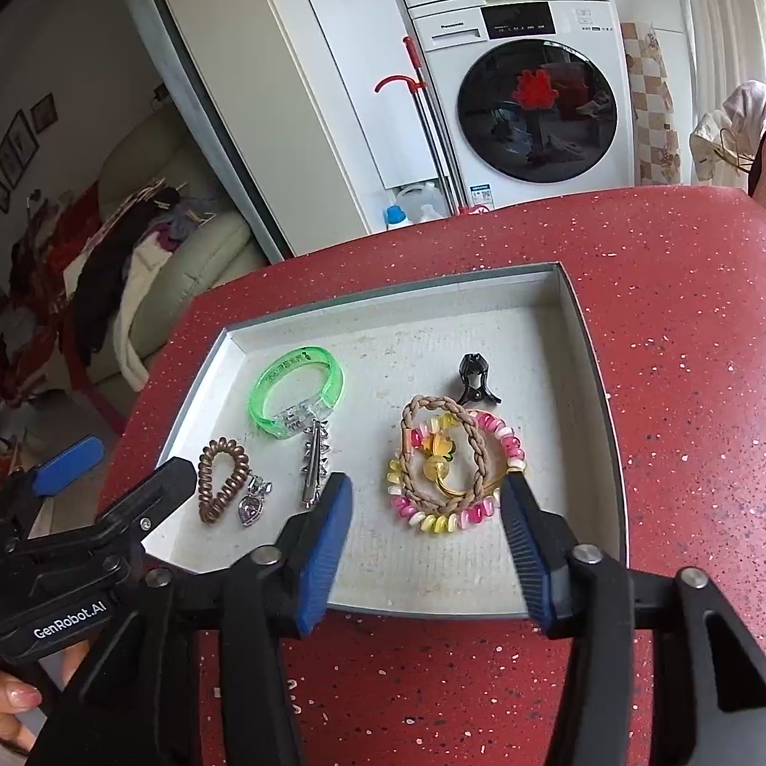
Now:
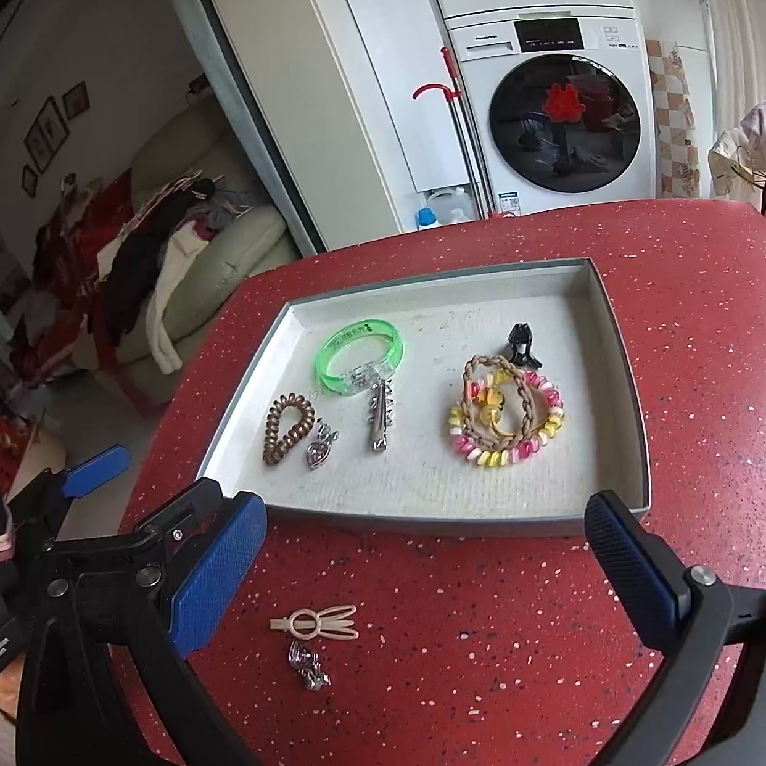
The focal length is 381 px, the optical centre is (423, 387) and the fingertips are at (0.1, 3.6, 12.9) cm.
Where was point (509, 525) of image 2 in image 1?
[458, 604]
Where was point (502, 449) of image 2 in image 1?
[450, 512]
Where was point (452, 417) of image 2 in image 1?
[390, 472]
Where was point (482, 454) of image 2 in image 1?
[426, 519]
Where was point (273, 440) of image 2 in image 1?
[207, 492]
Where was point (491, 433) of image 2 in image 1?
[438, 491]
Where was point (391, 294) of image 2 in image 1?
[332, 315]
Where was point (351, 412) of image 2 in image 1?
[286, 460]
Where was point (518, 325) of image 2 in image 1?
[469, 355]
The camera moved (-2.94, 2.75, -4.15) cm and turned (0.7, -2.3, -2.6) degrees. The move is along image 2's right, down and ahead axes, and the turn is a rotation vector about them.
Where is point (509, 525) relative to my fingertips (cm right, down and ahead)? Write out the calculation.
Match in image 1: (458, 604)
Lens distortion: too large to triangulate
Depth by eye ≈ 17.0 cm
Right of the camera ≈ 4.1 cm
Down from the camera ≈ 6.6 cm
From the fingertips = (right, down, depth) − fingertips = (4.1, 6.6, 17.0) − (0.1, 3.6, 12.9) = (4.0, 3.0, 4.1) cm
If I closed now, would that point be between the fingertips? no
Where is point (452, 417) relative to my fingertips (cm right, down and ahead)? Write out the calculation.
Match in image 1: (390, 472)
Lens distortion: small
Corrected for the turn = (390, 472) rotated by (-0.7, 2.3, 2.6) degrees = (401, 475)
Shift in y = 475 − 417 = 58 px
Pixels from centre = 475 − 387 = 88 px
Depth = (focal length × move down − pixels from centre × move ahead) / shift = (381 × 2.75 − 88 × (-4.15)) / 58 = (1047.75 − (-365.2)) / 58 = 1412.95 / 58 = 24.4 cm
Right of the camera = (x − centre x) × depth / focal length = (452 − 423) × 24.4 / 381 = 1.9 cm
Down from the camera = (y − centre y) × depth / focal length = (417 − 387) × 24.4 / 381 = 1.9 cm
From the fingertips = (right, down, depth) − fingertips = (1.9, 1.9, 24.4) − (0.1, 3.6, 12.9) = (1.8, -1.7, 11.5) cm
If I closed now, would that point be between the fingertips? no
